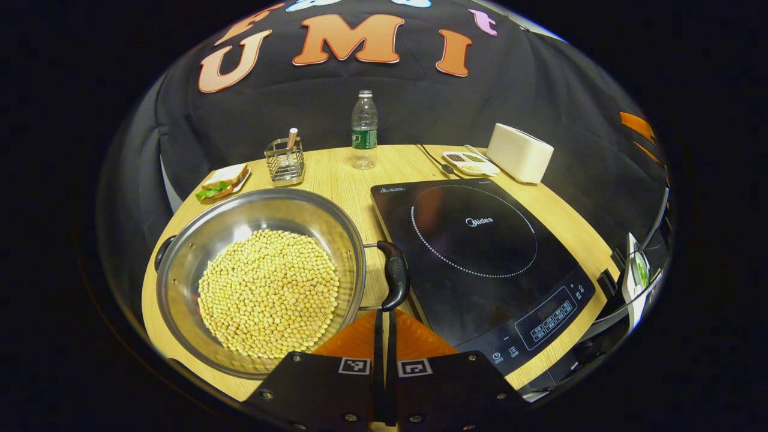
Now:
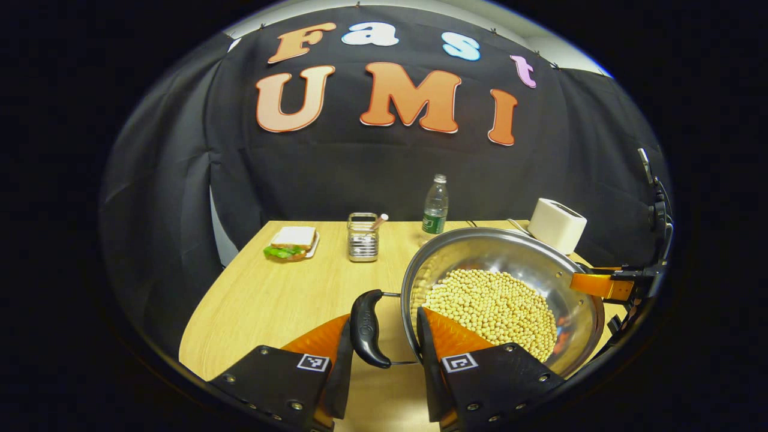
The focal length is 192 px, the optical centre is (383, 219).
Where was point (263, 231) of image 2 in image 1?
[205, 182]
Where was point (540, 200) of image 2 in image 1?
[497, 125]
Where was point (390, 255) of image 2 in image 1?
[318, 177]
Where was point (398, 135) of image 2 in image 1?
[333, 70]
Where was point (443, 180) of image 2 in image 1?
[368, 94]
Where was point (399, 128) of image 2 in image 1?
[333, 64]
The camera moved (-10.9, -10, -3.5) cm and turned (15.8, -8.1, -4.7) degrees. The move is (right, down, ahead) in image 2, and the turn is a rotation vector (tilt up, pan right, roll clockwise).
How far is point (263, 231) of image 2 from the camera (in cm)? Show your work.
In image 1: (205, 182)
Lens distortion: too large to triangulate
Depth ≈ 56.1 cm
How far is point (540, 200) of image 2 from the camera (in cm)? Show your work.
In image 1: (497, 125)
Lens distortion: too large to triangulate
Depth ≈ 54.6 cm
